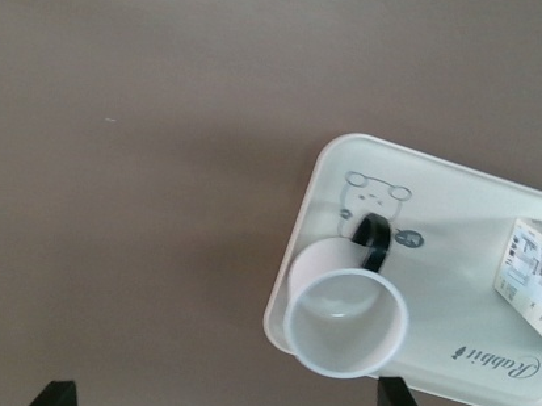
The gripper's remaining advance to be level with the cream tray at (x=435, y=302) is 12.2 in.
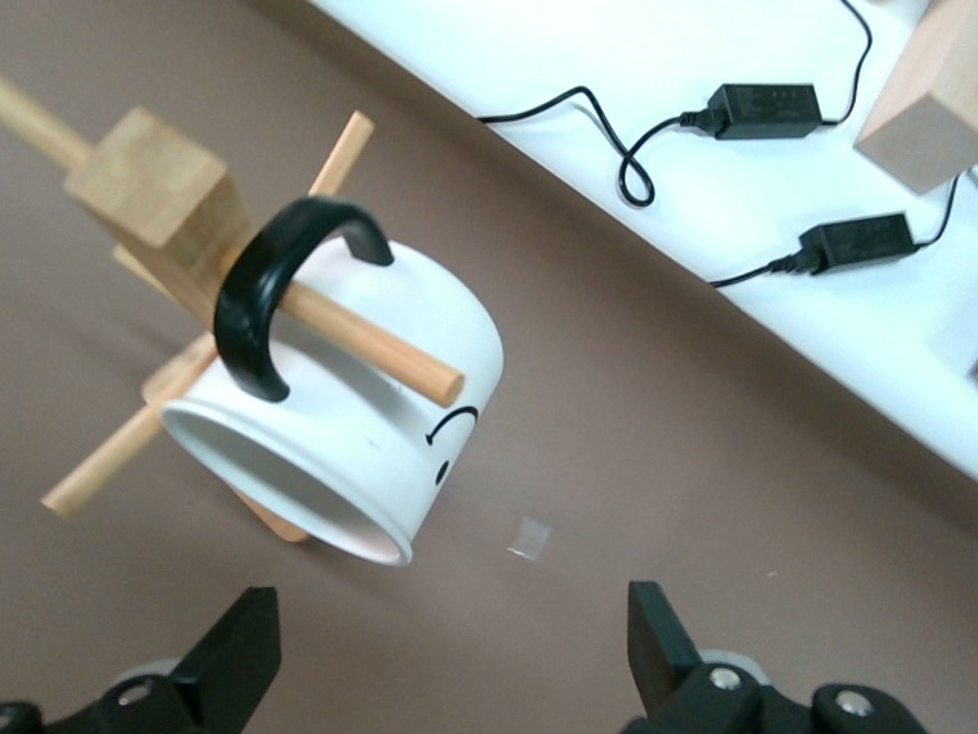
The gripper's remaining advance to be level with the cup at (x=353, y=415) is 0.4 in.
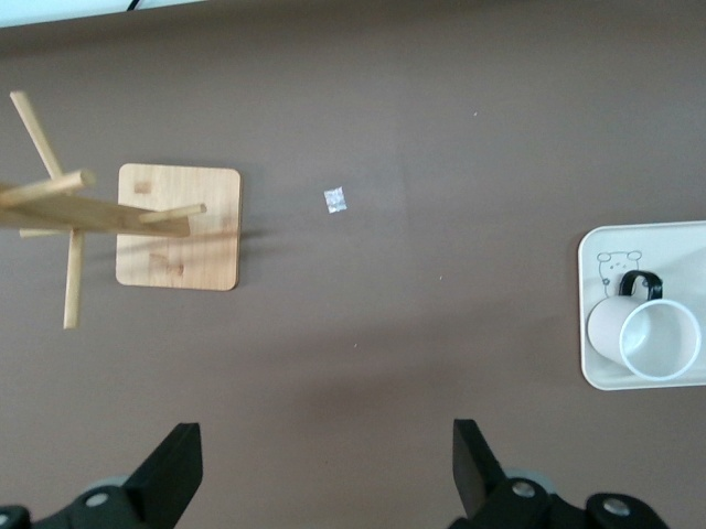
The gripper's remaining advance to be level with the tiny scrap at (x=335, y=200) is 16.4 in.
